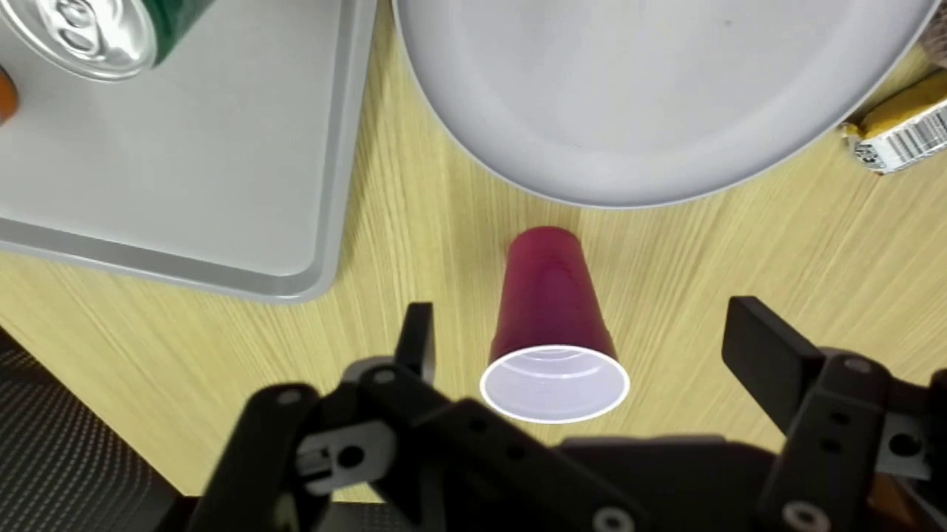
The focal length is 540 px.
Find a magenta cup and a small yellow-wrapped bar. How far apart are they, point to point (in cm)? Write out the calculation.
Magenta cup: at (550, 296), depth ≈ 34.5 cm
Small yellow-wrapped bar: at (899, 130), depth ≈ 30.2 cm
Gap across the image ≈ 21.2 cm
Depth gap = 34.5 - 30.2 = 4.3 cm
Straight-line distance = sqrt(gap across the image^2 + depth gap^2) = sqrt(21.2^2 + 4.3^2) = 21.6 cm
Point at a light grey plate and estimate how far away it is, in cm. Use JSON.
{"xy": [629, 119], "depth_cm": 32.8}
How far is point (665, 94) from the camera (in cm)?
31.6
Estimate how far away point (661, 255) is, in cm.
41.8
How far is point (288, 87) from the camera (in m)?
0.322
